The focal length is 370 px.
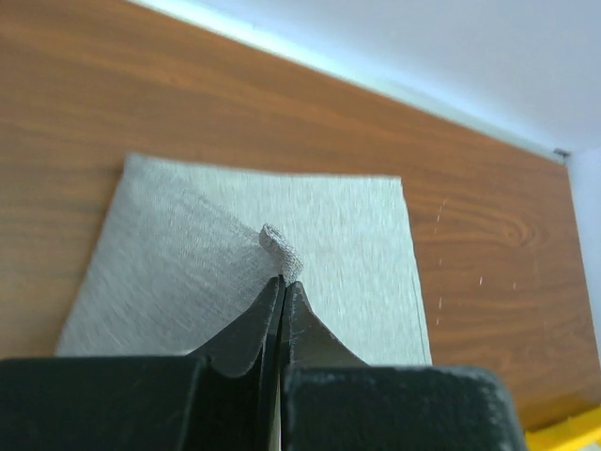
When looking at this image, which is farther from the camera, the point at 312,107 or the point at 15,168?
the point at 312,107

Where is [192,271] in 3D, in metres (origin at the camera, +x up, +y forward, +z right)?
(-0.031, 0.266, -0.083)

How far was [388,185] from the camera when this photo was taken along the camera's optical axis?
0.408m

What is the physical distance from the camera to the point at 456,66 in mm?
442

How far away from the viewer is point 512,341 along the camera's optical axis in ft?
1.655

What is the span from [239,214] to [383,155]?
198 mm

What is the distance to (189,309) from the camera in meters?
0.262

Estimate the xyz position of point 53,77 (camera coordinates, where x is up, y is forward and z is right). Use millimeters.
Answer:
(103, 248, -173)

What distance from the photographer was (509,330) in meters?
0.505

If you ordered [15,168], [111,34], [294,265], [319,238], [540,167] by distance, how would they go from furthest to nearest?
[540,167] → [319,238] → [111,34] → [15,168] → [294,265]

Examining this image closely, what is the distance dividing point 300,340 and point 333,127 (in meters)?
0.328

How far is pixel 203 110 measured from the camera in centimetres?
30.6

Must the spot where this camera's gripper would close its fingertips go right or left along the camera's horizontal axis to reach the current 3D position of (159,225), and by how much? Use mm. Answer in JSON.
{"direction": "left", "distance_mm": 98}

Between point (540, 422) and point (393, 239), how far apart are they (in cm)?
36.7

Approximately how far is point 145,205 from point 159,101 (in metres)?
0.087

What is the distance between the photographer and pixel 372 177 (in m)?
0.398

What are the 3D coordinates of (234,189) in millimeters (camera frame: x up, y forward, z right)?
(33, 305, -60)

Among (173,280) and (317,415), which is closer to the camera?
(317,415)

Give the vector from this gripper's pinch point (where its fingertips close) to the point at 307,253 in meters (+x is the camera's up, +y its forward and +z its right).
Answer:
(0.002, 0.188, 0.009)

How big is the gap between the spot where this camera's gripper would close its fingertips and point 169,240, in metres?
0.147

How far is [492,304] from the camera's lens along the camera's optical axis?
493mm

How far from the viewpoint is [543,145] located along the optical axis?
2.248 ft

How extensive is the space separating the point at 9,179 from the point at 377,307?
317mm

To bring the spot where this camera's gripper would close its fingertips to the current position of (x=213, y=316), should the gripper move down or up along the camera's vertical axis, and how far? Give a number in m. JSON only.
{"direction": "down", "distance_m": 0.040}

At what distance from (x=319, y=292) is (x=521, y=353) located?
36.2 cm

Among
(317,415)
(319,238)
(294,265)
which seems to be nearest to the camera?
(317,415)

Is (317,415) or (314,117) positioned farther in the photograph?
(314,117)
